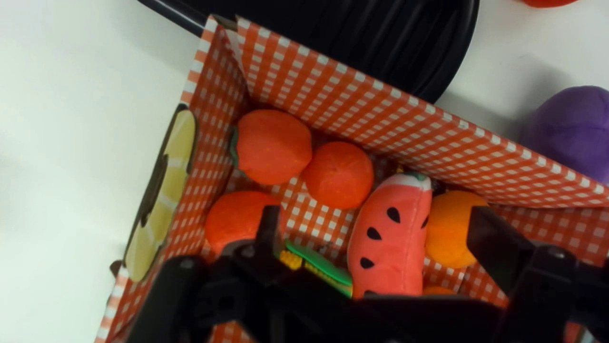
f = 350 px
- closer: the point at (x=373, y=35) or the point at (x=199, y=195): point at (x=199, y=195)
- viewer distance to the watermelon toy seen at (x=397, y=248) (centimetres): 23.6
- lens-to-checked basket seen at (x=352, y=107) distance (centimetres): 21.0
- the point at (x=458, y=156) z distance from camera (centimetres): 22.5
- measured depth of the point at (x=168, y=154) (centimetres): 16.1
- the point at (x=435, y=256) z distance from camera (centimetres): 26.0
